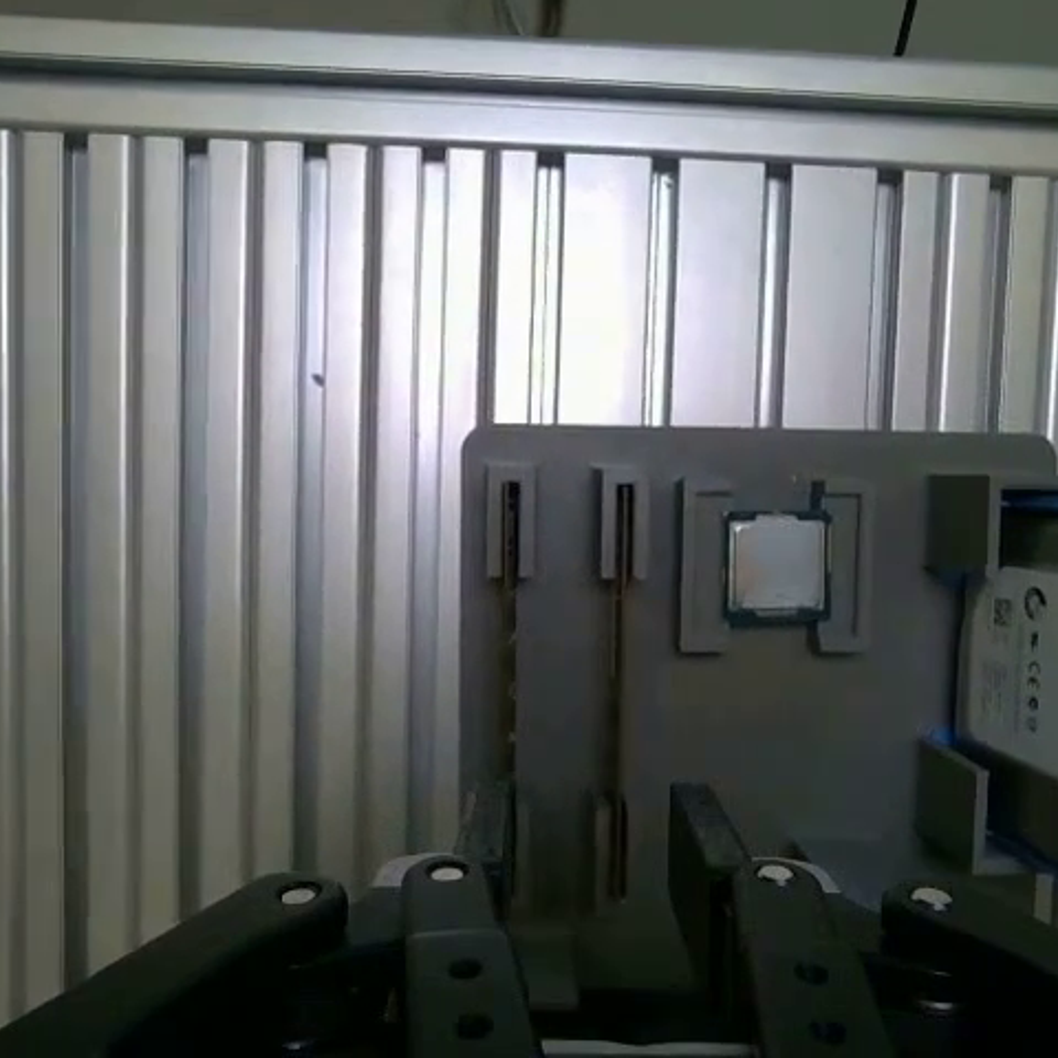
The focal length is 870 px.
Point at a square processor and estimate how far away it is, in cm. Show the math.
Position in the image: (776, 549)
Edges: (776, 512), (776, 622)
Apparent size = 622 - 512 = 110 px
Actual size ≈ 3.7 cm
Depth = focal length · actual size / apparent size = 870 · 3.7 / 110 = 29.3 cm
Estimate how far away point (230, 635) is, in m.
0.299
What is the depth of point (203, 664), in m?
0.299
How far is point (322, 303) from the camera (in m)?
0.294
